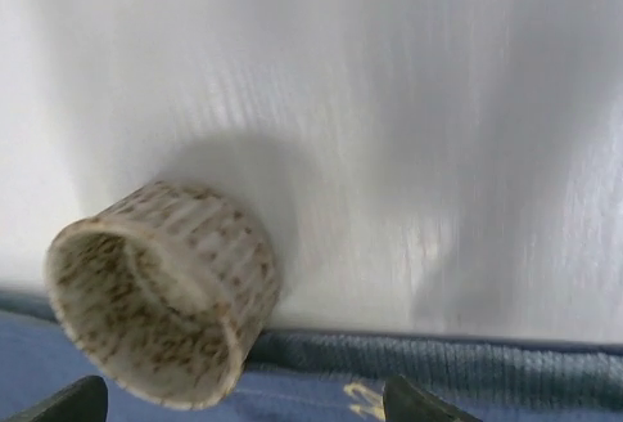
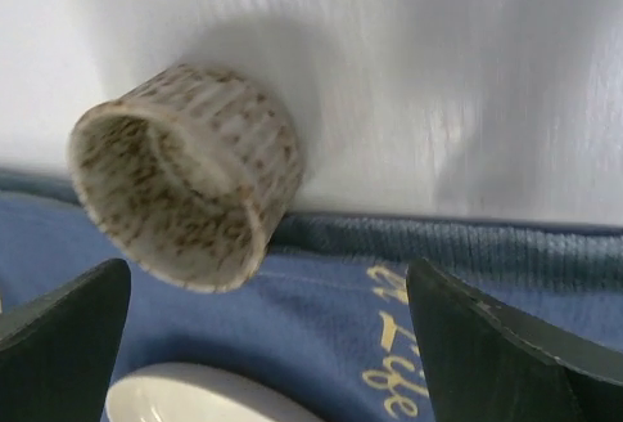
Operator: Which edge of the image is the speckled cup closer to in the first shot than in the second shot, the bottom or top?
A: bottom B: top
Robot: A
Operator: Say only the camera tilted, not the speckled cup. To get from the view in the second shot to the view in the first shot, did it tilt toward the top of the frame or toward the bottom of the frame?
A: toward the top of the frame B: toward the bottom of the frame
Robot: A
